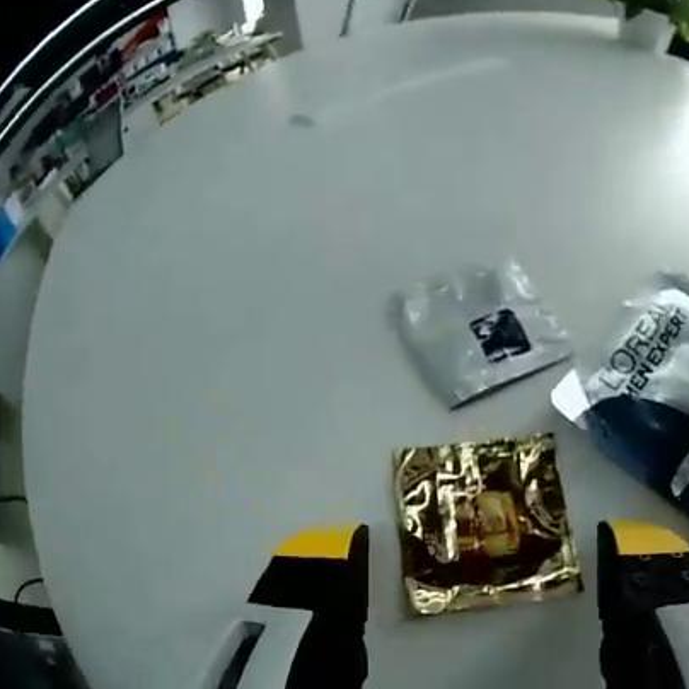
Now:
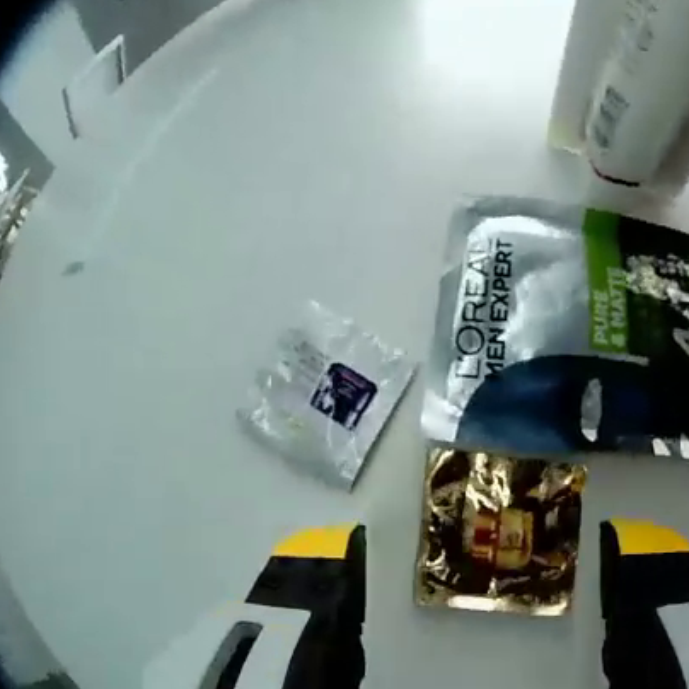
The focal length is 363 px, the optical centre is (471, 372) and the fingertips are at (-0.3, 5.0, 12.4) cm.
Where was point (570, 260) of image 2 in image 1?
out of view
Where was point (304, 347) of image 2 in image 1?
[490, 284]
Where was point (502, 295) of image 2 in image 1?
[663, 347]
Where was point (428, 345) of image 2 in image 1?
[590, 345]
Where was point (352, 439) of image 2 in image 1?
[486, 369]
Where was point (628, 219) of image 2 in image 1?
out of view
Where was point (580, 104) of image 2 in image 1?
out of view
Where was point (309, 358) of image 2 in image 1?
[489, 295]
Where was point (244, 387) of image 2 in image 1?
[414, 279]
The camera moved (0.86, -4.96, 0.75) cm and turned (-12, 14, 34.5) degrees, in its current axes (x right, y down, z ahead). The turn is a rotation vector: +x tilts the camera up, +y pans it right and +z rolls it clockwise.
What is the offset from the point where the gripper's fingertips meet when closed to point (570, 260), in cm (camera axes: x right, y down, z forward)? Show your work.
In image 1: out of view, so can't triangulate
Estimated depth ≈ 15.5 cm
Right of the camera ≈ 4.5 cm
Down from the camera ≈ -5.1 cm
Offset = (right, down, depth) - fingertips = (4.5, -5.1, 15.5) - (-0.3, 5.0, 12.4) = (4.8, -10.1, 3.1) cm
Between the fingers? no
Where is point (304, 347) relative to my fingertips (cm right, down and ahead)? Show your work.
In image 1: (490, 284)
Lens distortion: small
Corrected for the turn = (490, 284) rotated by (12, -14, -34.5) degrees = (319, 231)
Parallax in y = 231 - 347 = -116 px
Pixels from centre = 231 - 372 = -141 px
Depth = (focal length * move down - pixels from centre * move ahead) / parallax = (363 * (-4.96) - (-141) * 0.75) / (-116) = (-1800.48 - (-105.75)) / (-116) = -1694.73 / (-116) = 14.6 cm
Right of the camera ≈ -7.3 cm
Down from the camera ≈ -1.1 cm
Offset = (right, down, depth) - fingertips = (-7.3, -1.1, 14.6) - (-0.3, 5.0, 12.4) = (-7.0, -6.1, 2.2) cm
Between the fingers? no
